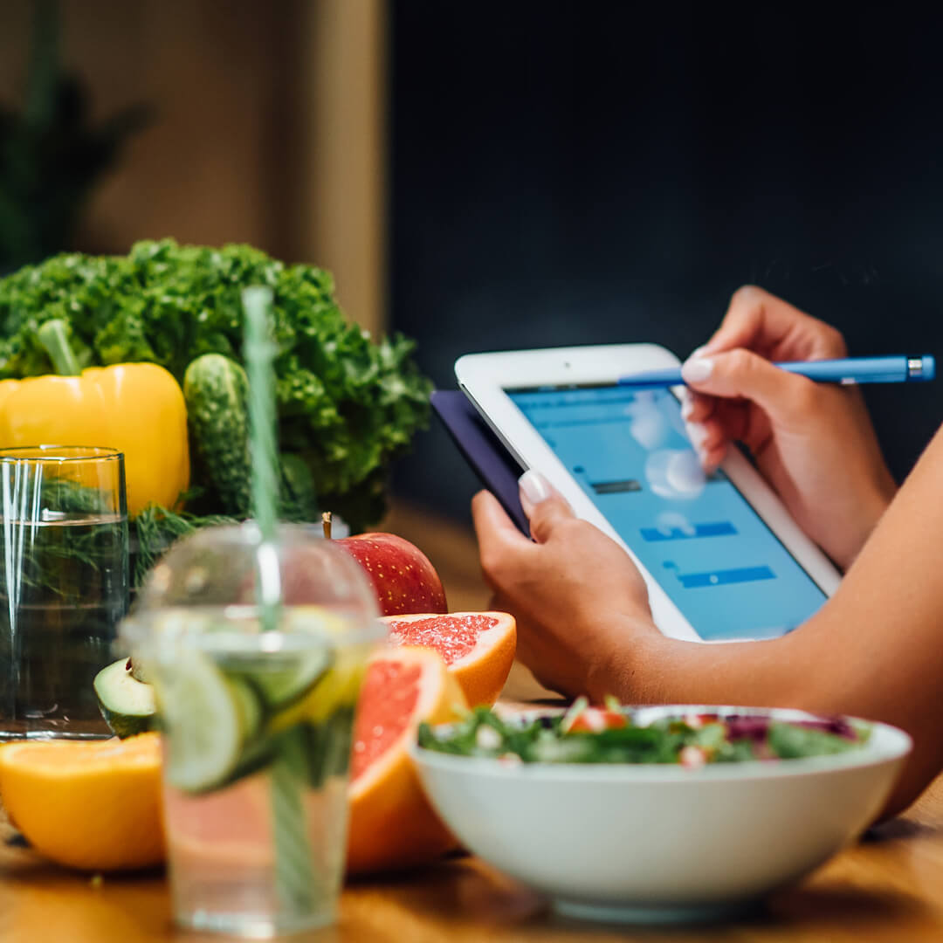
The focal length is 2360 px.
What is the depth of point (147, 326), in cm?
123.8
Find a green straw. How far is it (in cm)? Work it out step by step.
Pixel: (271, 600)
Endpoints: (255, 292), (299, 912)
Span in pixels = √((299 − 255)² + (912 − 292)²) = 622 px
Physical span ≈ 22.2 cm
Distance from the camera = focal length × physical span ÷ span in pixels = 2360 × 22.2 ÷ 622 = 84.2 cm
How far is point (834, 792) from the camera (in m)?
0.841
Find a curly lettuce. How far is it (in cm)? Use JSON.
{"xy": [189, 323], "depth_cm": 124.0}
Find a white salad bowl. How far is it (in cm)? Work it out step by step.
Pixel: (661, 823)
Endpoints: (456, 831), (879, 810)
Span in pixels = √((879 − 456)² + (831 − 810)²) = 424 px
Physical span ≈ 15.2 cm
Distance from the camera = focal length × physical span ÷ span in pixels = 2360 × 15.2 ÷ 424 = 84.6 cm
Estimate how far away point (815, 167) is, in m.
1.665
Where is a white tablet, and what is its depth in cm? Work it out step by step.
Pixel: (653, 489)
Endpoints: (499, 353), (801, 621)
Span in pixels = √((801 − 499)² + (621 − 353)²) = 404 px
Physical span ≈ 20.7 cm
Distance from the camera = focal length × physical span ÷ span in pixels = 2360 × 20.7 ÷ 404 = 120.9 cm
